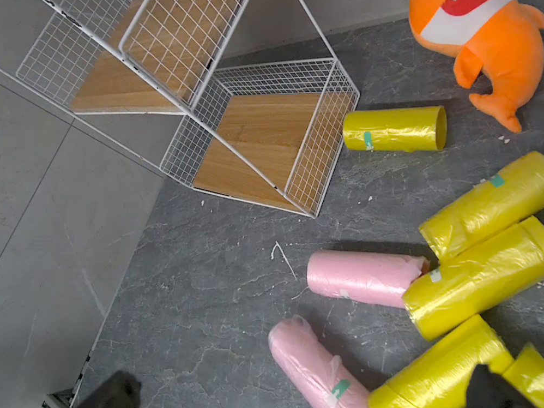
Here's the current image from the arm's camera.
If the items were listed from top to bottom as they appear in the image, would the yellow roll at (524, 187) come before the pink roll at (336, 394)?
A: yes
B: no

A

With a barrier placed midway between the pink roll at (336, 394) and the yellow roll at (524, 187), which side of it in the image, left or right, would the arm reach to grab the pink roll at (336, 394)?
A: right
B: left

B

For someone behind the camera facing the same way, is the yellow roll at (524, 187) on their right-hand side?
A: no
B: yes

B

